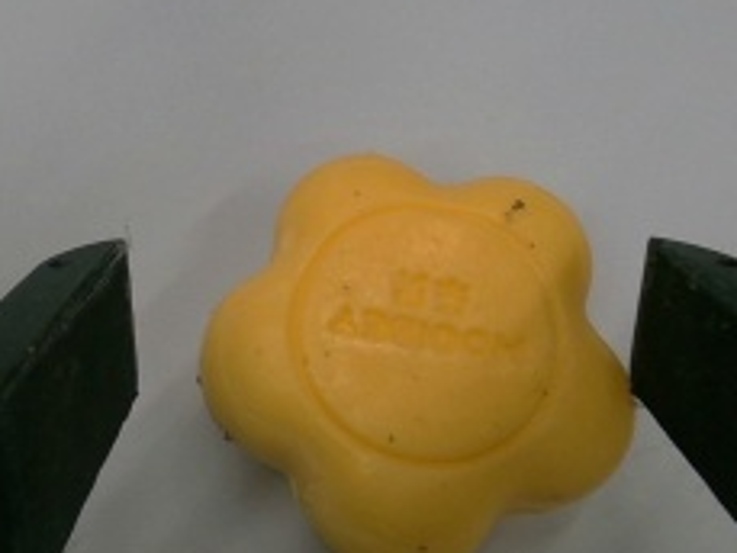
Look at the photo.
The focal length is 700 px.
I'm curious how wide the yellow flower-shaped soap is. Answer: Just about 5.9 centimetres.
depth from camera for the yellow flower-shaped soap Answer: Somewhere near 9.8 centimetres.
